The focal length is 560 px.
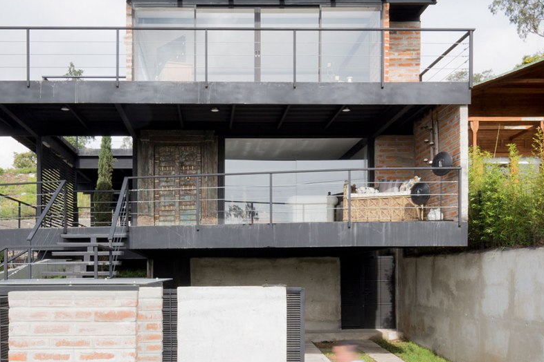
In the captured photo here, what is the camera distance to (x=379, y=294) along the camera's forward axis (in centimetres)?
1463

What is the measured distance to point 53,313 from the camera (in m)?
3.25

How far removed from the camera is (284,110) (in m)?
11.6

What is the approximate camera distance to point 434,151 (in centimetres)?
1176

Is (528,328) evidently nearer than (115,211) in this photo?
Yes

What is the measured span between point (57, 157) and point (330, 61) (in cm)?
746

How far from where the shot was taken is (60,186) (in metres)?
10.5

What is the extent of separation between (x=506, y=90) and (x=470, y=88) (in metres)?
4.04

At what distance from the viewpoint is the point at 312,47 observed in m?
12.8

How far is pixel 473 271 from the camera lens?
33.0 ft

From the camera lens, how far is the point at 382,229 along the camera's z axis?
9700 millimetres

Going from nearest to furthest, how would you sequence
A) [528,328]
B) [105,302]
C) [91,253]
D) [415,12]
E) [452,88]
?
[105,302] < [528,328] < [91,253] < [452,88] < [415,12]

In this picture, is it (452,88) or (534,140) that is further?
(534,140)

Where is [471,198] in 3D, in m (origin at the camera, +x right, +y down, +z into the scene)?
(3.72, 0.36, 10.61)

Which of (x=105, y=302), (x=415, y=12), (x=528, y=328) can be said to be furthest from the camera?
(x=415, y=12)

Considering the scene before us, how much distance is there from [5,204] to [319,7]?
88.4 feet

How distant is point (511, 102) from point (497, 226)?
6678 mm

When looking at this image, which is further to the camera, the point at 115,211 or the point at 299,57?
the point at 299,57

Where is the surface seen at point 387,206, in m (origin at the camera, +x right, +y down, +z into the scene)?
(2.09, 0.49, 10.22)

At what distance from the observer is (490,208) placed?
9551 millimetres

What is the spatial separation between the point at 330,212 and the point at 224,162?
132 inches

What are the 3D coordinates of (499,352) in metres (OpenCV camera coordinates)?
(3.58, 2.73, 8.68)

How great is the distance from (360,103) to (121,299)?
331 inches
